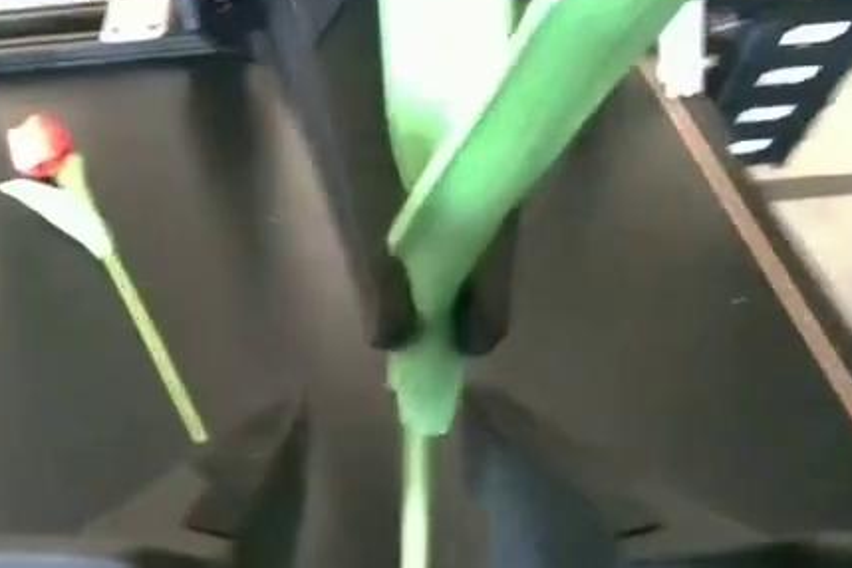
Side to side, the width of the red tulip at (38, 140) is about 4.3 cm.
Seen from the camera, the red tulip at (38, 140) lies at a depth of 45.5 cm.
